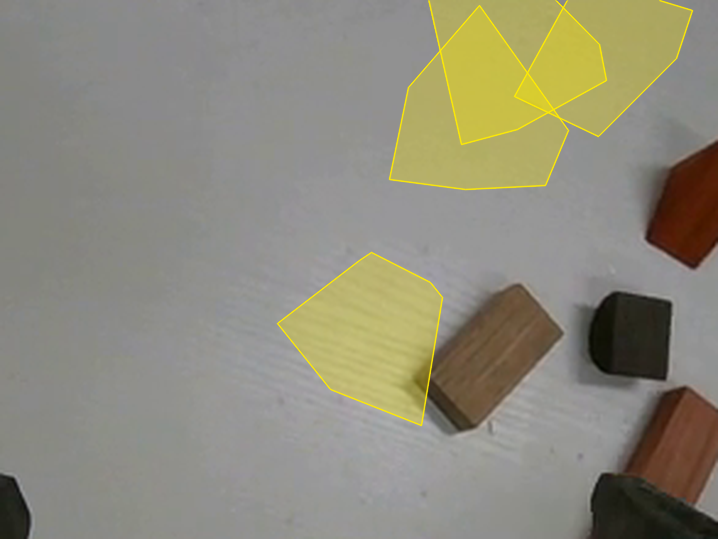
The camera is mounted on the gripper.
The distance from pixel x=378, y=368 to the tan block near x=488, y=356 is 4.5 centimetres.
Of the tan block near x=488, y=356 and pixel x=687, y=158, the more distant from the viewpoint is pixel x=687, y=158.
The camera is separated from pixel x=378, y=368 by 38.4 centimetres.
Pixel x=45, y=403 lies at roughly 34.0 centimetres from the camera.
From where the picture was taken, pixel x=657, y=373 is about 40.6 centimetres away.
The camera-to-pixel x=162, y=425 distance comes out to 35.1 centimetres.
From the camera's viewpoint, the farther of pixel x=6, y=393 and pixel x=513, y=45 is pixel x=513, y=45.
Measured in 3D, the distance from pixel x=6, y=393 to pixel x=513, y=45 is 26.5 centimetres.
